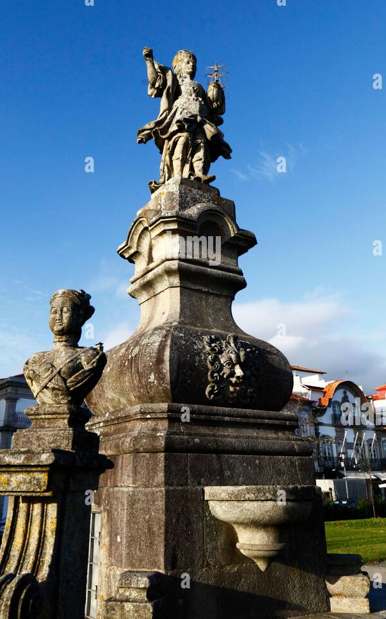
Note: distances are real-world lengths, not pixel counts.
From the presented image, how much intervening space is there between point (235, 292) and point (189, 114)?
8.87ft

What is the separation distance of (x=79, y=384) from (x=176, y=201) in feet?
12.6

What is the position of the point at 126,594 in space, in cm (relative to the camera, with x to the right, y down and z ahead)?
(-55, 233, 459)

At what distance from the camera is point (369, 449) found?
5177 cm

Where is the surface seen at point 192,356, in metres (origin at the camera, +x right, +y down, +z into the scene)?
(-0.01, 0.49, 5.80)

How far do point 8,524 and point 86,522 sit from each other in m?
0.47

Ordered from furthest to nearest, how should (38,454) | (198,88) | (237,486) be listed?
(198,88) → (237,486) → (38,454)

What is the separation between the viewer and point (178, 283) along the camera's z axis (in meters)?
6.64

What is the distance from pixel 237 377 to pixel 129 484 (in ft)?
5.20

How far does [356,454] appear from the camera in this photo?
50.4m

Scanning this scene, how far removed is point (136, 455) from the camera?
17.3 ft

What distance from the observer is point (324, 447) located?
4734 centimetres

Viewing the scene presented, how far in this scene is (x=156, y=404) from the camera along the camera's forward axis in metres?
5.49

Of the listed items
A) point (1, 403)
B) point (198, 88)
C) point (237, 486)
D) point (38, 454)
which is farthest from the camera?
point (1, 403)

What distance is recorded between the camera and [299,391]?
49725 millimetres

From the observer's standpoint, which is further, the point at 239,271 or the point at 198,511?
the point at 239,271

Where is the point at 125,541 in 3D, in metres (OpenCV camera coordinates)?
(-0.62, 2.11, 5.11)

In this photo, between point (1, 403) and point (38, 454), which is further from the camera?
point (1, 403)

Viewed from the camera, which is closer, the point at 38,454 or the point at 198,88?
the point at 38,454

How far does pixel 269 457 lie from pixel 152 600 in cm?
192

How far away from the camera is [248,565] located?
212 inches

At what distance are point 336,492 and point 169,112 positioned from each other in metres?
35.2

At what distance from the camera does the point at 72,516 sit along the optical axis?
3.38 metres
